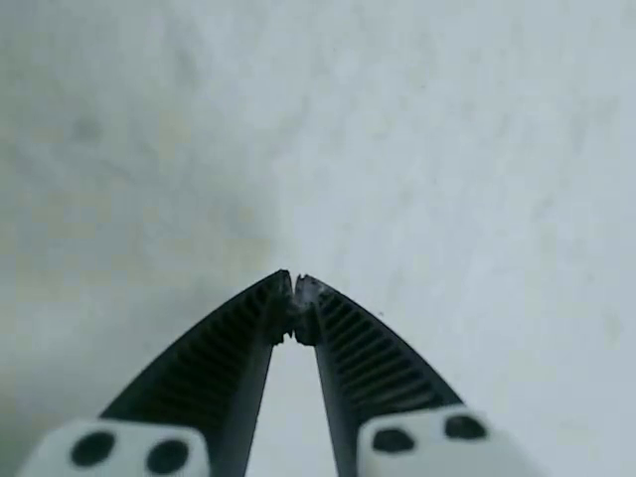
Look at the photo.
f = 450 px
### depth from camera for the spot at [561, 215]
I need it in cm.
That's 17.4 centimetres.

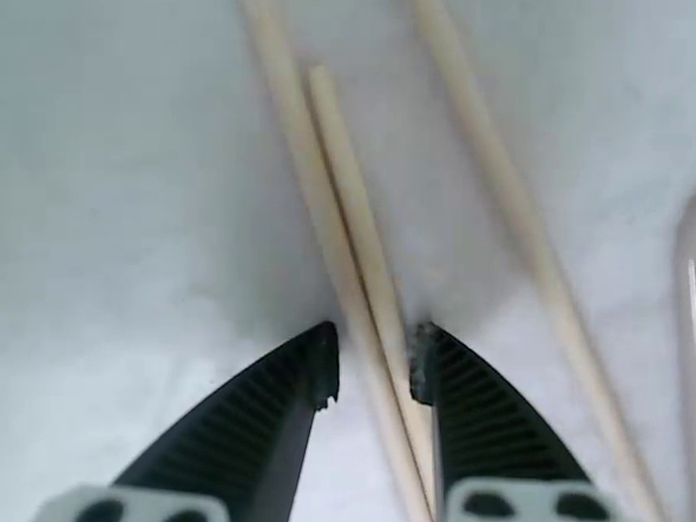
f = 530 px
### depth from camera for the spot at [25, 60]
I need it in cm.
That's 10.9 centimetres.

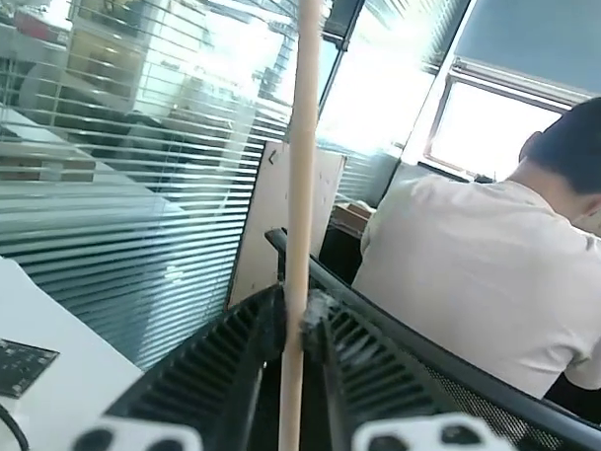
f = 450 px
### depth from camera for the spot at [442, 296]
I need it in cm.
That's 68.7 centimetres.

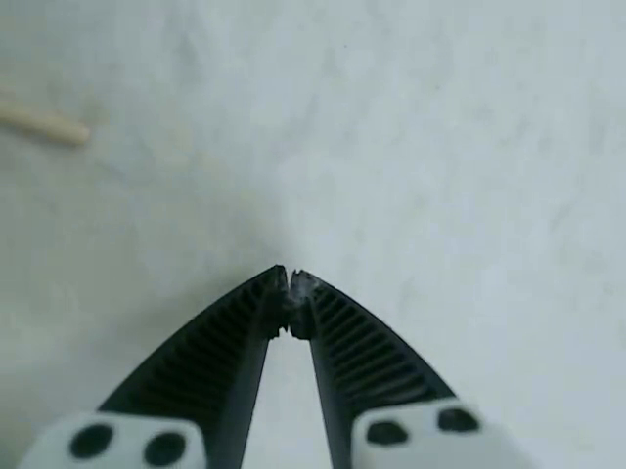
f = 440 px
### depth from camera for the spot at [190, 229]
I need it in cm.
That's 13.5 centimetres.

